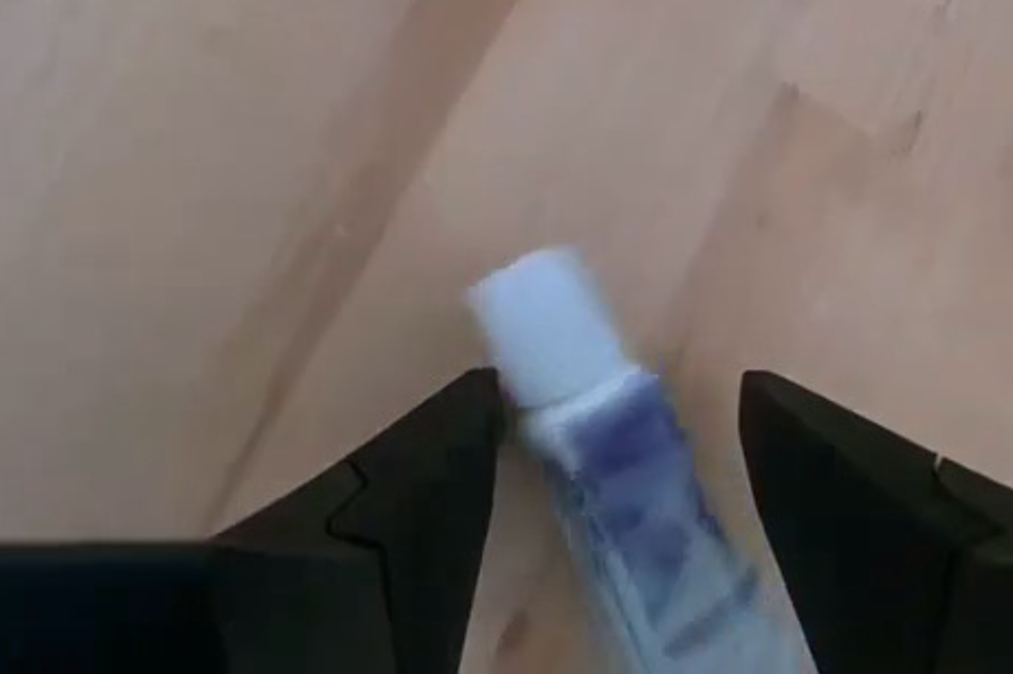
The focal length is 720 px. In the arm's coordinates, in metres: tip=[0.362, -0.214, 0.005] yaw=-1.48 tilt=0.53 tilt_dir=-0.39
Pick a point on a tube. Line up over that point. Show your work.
Tube: pixel (608, 476)
Going straight down, the gripper lands at: (624, 408)
Gap right in the image: about -0.005 m
Gap up in the image: about -0.010 m
Image right, in the arm's axes = (cos(yaw), sin(yaw)) = (cos(-1.48), sin(-1.48)) = (0.091, -0.996)
Image up, in the arm's axes = (-sin(yaw), cos(yaw)) = (0.996, 0.091)
Move = gap right * image right + gap up * image up = -0.005 * (0.091, -0.996) + (-0.010) * (0.996, 0.091) = (-0.010, 0.004) m
Target = tip + move = (0.362, -0.214) + (-0.010, 0.004) = (0.352, -0.210) m
Distance to move = sqrt((-0.010)^2 + 0.004^2) = 0.011 m
Lined up to begin with (within 0.02 m)? 0.011 < 0.02, so yes
